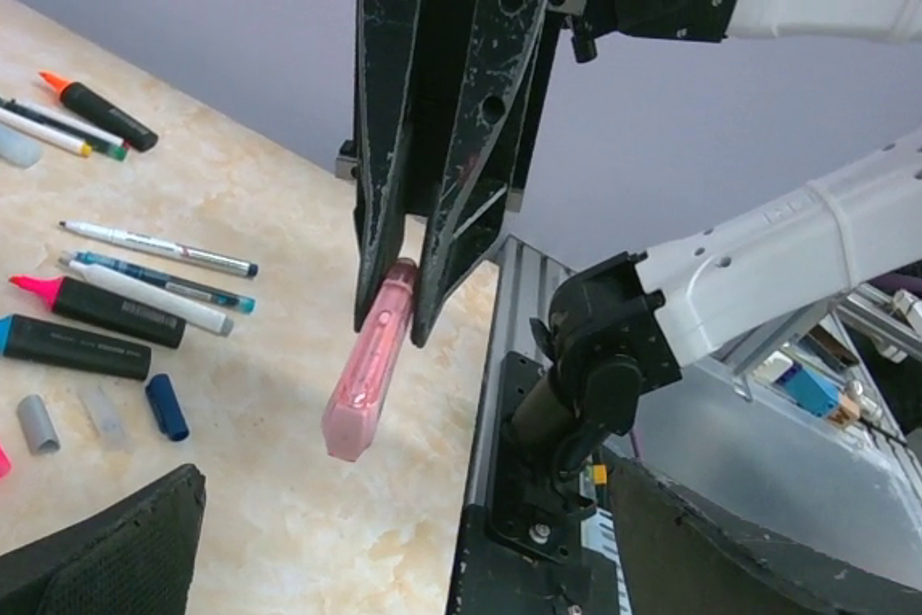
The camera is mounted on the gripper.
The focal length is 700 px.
end effector lateral offset to the pink pen at (359, 390)	Left: 14 mm
the blue pen at (171, 282) ahead of fingertips along the tool axis	267 mm
the pink pen at (359, 390) distance along gripper axis	36 mm
side offset from the fingertips to the blue pen at (171, 282)	Left: 160 mm
